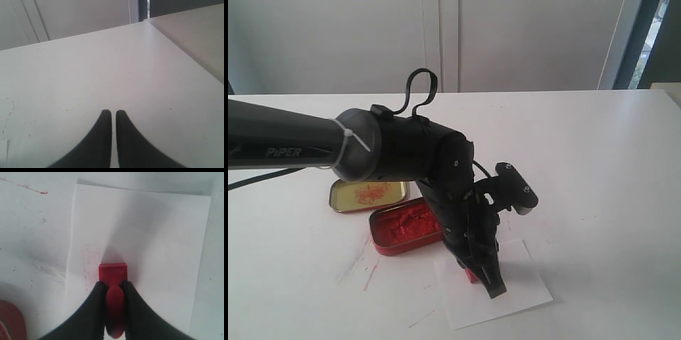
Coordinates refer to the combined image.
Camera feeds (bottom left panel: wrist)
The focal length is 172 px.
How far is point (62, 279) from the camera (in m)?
0.14
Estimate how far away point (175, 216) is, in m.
0.14
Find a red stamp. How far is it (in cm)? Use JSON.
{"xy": [112, 271], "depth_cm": 11.6}
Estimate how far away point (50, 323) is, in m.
0.14
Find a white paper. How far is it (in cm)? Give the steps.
Position in the image: (154, 234)
Edge pixels: (70, 247), (199, 265)
Size in the image = sqrt((199 - 70)**2 + (265 - 247)**2) = 130 px
True size ~ 10.4 cm
Depth = focal length * true size / size in the image = 172 * 10.4 / 130 = 13.8 cm
